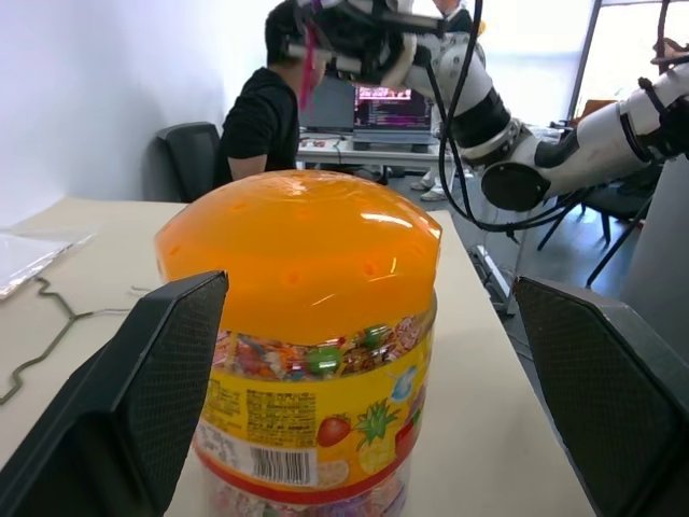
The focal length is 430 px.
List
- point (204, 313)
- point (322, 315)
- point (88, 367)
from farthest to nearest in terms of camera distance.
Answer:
point (322, 315)
point (204, 313)
point (88, 367)

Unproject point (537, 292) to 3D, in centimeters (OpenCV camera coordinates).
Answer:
(4.3, 0.7, 9.4)

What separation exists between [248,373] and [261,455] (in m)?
0.043

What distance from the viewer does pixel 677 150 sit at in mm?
350

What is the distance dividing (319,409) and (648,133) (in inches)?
14.36

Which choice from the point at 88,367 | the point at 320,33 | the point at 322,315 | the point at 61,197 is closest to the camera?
the point at 88,367

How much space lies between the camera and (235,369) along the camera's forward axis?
163 millimetres

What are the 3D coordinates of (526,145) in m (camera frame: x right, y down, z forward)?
(0.184, -0.113, 0.423)

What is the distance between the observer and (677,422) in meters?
0.055

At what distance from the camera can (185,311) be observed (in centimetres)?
7.7

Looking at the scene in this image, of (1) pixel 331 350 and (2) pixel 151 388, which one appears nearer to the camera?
(2) pixel 151 388

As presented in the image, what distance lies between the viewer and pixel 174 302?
0.074 m

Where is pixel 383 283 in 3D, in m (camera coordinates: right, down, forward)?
(0.015, 0.009, 0.156)

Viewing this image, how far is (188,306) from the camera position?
0.078 m

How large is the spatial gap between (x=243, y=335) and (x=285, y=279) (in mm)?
27

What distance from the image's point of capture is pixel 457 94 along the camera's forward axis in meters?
0.376

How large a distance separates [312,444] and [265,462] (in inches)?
0.96

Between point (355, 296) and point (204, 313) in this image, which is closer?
point (204, 313)

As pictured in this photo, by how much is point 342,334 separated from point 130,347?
0.099m

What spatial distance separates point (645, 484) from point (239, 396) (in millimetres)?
138

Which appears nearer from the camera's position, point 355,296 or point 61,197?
point 355,296

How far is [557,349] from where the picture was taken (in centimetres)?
8.4

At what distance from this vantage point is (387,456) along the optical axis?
194 millimetres
